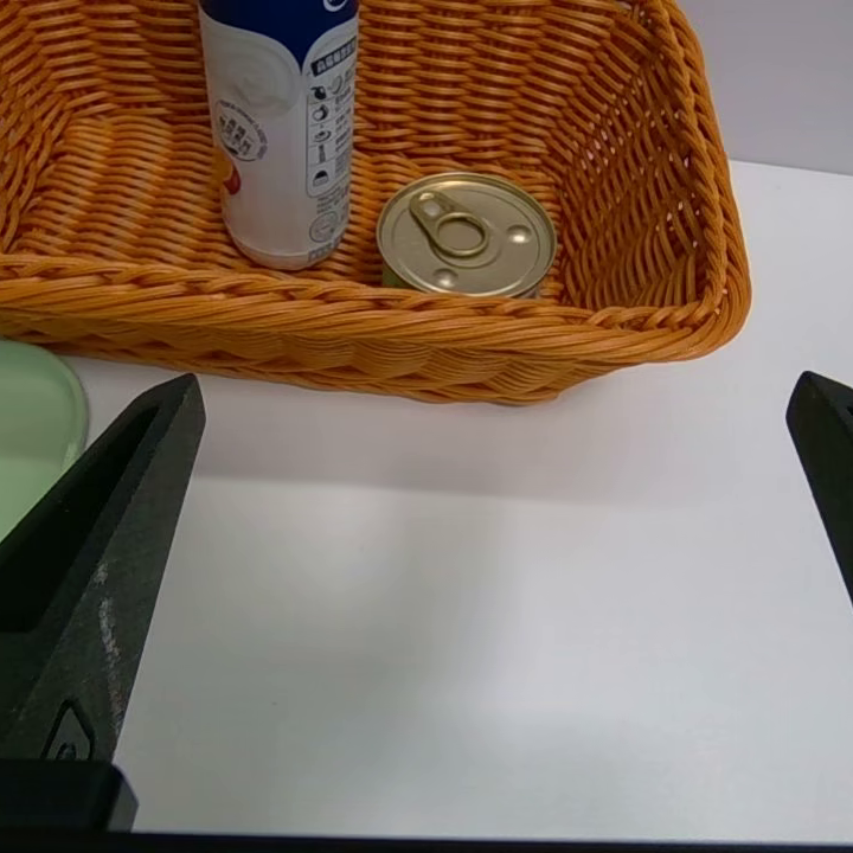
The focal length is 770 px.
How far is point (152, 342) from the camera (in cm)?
28.4
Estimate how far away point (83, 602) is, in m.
0.078
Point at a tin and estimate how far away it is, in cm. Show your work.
Position in the image: (465, 226)
Endpoints: (378, 226), (556, 242)
Span in the image = √((556 - 378)² + (242 - 226)²) = 179 px
Real span ≈ 6.8 cm
Distance from the camera = focal length × real span / span in the image = 770 × 6.8 / 179 = 29.3 cm
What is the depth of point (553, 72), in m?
0.336
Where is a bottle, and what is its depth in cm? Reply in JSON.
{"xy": [281, 43], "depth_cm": 22.9}
